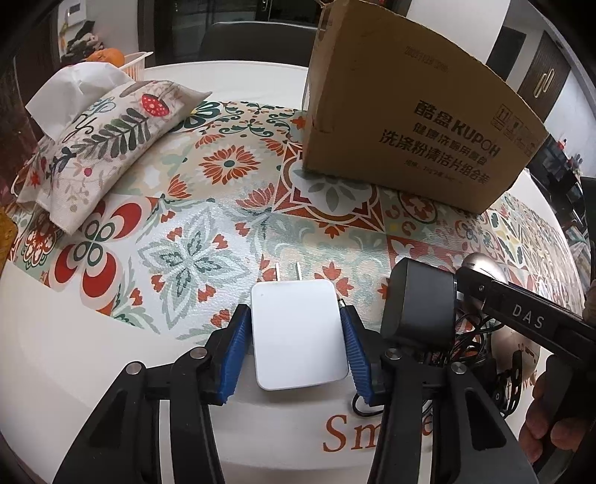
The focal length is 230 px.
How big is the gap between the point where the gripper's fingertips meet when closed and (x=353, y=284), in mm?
43

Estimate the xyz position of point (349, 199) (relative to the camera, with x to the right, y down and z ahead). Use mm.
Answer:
(46, -45, 184)

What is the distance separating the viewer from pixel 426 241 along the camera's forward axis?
0.177 m

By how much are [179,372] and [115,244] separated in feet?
0.406

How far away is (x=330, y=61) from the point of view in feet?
0.332

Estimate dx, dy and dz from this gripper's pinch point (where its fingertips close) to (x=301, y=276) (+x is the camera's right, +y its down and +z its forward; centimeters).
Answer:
(0.4, -2.1, 1.2)

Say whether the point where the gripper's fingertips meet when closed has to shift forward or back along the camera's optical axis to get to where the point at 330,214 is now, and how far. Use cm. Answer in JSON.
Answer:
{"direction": "forward", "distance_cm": 4.2}

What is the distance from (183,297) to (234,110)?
237mm

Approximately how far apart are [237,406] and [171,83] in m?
0.293

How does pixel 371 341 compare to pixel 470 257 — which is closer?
pixel 371 341

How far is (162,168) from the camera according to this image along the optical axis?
0.568ft

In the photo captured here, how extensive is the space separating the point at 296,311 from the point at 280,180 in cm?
11.7

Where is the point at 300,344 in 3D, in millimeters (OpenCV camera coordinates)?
(2, 42, 100)

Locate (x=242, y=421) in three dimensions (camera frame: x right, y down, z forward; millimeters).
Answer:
(-28, 89, 95)

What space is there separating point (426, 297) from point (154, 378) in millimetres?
140

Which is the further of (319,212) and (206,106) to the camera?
(206,106)

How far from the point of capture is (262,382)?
8.9 cm

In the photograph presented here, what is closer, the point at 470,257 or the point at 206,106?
the point at 470,257

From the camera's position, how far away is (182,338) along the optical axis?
0.366ft

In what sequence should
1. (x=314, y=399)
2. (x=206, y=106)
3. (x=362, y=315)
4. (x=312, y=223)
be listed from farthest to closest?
1. (x=206, y=106)
2. (x=312, y=223)
3. (x=362, y=315)
4. (x=314, y=399)

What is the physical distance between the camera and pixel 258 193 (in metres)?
0.172

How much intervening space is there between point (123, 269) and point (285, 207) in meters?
0.126

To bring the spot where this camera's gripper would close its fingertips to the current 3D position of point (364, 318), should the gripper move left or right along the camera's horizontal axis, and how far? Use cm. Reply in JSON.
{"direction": "right", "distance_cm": 4.3}

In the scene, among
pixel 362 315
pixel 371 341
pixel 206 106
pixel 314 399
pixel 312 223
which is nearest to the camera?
pixel 371 341

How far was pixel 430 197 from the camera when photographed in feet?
0.658

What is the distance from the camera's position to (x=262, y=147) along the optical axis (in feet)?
0.670

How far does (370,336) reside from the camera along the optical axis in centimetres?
8.8
